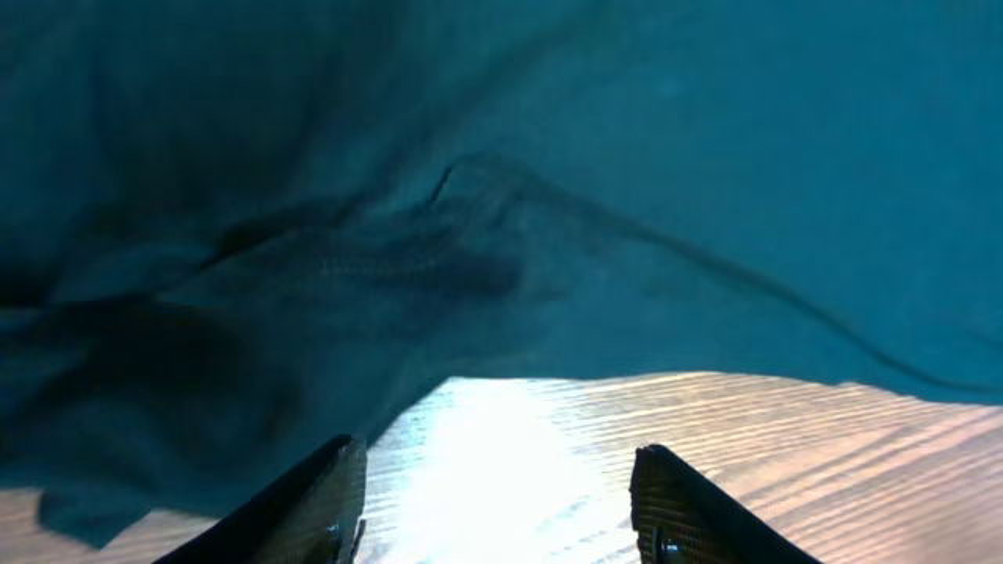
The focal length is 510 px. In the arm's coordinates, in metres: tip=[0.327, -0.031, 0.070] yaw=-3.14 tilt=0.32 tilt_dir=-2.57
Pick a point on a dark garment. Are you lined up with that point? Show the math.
Dark garment: at (353, 198)
Where the gripper would land: (436, 318)
Gap right in the picture ≈ -0.024 m
Gap up in the picture ≈ 0.040 m
Picture right, in the arm's axes = (cos(yaw), sin(yaw)) = (cos(-3.14), sin(-3.14)) = (-1.000, -0.002)
Picture up, in the arm's axes = (-sin(yaw), cos(yaw)) = (0.002, -1.000)
Move = gap right × picture right + gap up × picture up = -0.024 × (-1.000, -0.002) + 0.040 × (0.002, -1.000) = (0.024, -0.040) m
New position = tip + move = (0.327, -0.031) + (0.024, -0.040) = (0.351, -0.071) m
Distance to move = √(0.024² + (-0.040)²) = 0.047 m
Lined up (within 0.02 m)? 0.047 ≥ 0.02, so no
